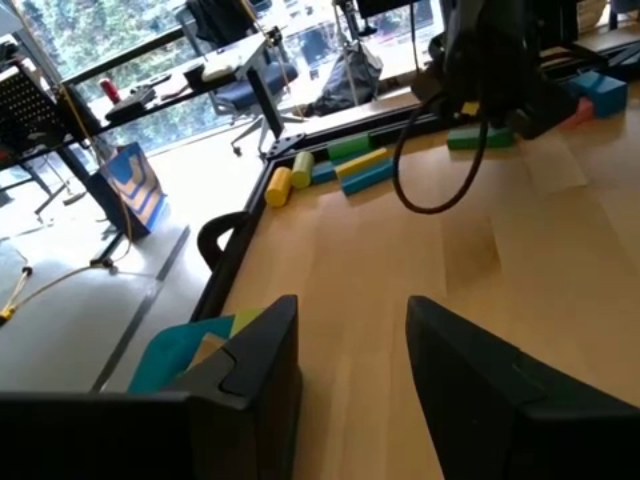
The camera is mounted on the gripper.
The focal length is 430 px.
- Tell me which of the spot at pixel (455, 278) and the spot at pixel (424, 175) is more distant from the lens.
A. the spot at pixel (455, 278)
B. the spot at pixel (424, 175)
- B
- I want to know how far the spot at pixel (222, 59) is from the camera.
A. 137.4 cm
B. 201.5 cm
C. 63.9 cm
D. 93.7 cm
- B
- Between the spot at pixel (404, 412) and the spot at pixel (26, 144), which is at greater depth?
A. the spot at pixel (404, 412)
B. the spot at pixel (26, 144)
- B
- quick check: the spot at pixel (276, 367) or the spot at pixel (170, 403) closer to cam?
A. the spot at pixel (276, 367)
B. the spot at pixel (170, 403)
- B
